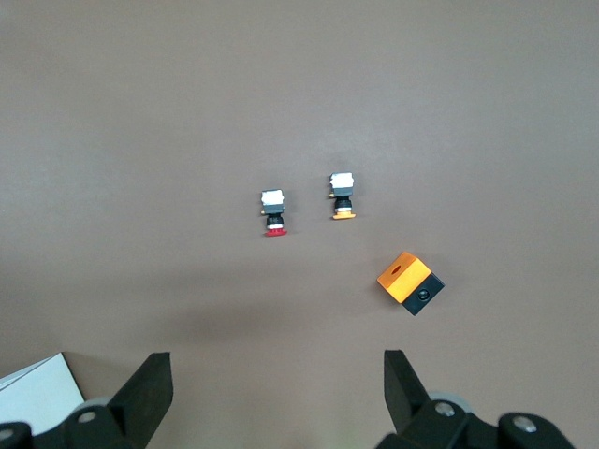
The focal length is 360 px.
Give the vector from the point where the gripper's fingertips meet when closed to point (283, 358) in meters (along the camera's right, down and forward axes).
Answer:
(-0.023, 0.184, 0.499)

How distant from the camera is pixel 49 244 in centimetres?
63.8

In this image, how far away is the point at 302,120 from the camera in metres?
0.624

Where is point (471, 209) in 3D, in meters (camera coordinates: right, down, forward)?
(0.301, -0.030, 0.640)

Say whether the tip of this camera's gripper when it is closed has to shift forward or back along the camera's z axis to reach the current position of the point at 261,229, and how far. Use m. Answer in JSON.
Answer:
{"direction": "forward", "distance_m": 0.477}

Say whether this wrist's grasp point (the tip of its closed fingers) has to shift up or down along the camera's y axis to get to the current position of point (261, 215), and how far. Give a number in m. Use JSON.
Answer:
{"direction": "up", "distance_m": 0.078}

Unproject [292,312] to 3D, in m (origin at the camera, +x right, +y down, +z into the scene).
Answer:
(-0.017, 0.157, 0.654)

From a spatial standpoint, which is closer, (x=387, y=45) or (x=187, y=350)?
(x=387, y=45)

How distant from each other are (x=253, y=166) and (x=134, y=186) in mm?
212

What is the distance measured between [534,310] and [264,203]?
0.528m

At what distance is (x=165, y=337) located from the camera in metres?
0.654

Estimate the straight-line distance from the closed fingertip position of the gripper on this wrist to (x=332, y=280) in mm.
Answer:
492

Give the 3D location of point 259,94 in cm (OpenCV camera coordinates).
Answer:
(-7.2, -22.5, 62.0)

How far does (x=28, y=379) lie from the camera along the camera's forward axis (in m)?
0.563

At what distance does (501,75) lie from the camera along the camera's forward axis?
62.0 centimetres

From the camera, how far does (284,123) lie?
0.624 metres

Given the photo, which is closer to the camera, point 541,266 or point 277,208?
point 277,208

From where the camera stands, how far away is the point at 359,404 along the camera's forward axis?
673 mm

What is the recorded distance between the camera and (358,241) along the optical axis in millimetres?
644

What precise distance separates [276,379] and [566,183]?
2.065 feet

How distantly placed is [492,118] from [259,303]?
52.4 centimetres

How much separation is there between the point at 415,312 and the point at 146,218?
48.4 cm

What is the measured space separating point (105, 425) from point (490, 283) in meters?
0.682

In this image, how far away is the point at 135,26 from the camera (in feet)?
1.991

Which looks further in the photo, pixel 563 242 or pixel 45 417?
pixel 563 242
